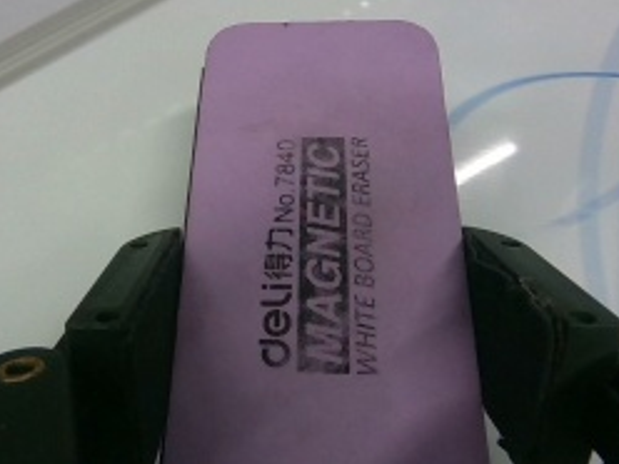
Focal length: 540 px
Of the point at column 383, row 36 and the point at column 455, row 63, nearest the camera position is the point at column 383, row 36.
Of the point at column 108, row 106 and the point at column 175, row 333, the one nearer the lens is the point at column 175, row 333.
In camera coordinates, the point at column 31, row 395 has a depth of 58 millimeters.
